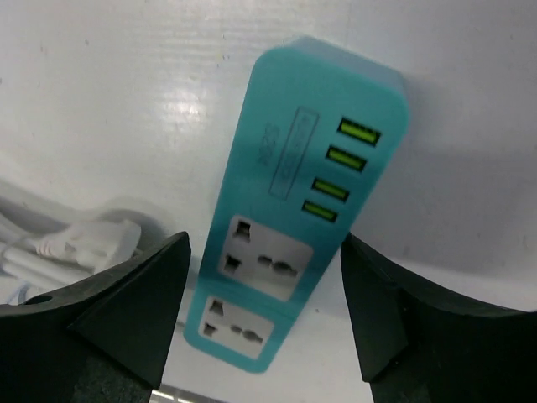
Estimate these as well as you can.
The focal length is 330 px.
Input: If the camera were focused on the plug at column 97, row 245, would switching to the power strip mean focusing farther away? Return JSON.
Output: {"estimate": "no"}
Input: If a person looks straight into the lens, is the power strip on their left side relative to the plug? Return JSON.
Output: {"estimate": "yes"}
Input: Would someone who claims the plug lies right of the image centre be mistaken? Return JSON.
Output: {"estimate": "yes"}
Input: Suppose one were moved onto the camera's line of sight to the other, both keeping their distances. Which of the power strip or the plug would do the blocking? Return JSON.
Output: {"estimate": "the power strip"}
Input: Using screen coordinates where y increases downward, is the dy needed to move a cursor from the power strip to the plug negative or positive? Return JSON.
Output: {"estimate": "positive"}
